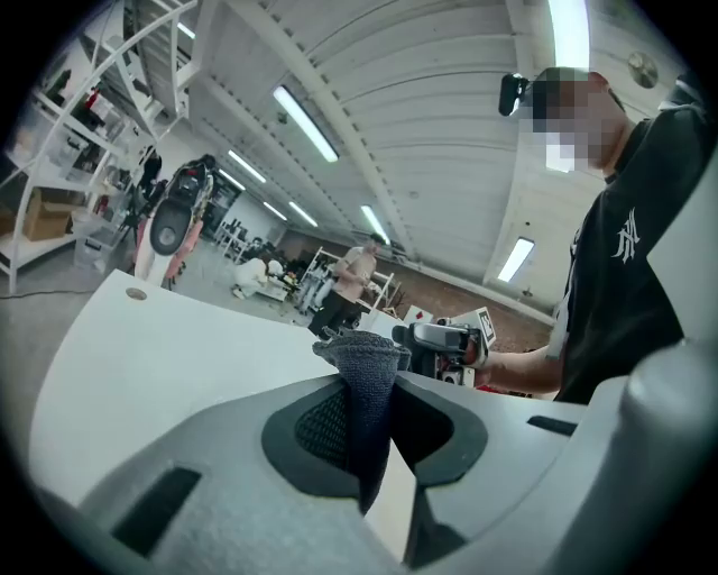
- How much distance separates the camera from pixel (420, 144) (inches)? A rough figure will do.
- Close to 64 inches.
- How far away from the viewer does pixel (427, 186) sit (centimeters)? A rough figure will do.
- 223 centimeters from the camera.
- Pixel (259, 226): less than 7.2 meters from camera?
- yes
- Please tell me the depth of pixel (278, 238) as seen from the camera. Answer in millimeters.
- About 5845 millimeters.
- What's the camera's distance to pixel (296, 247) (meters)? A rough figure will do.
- Roughly 5.75 meters.
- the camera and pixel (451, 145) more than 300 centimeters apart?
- no
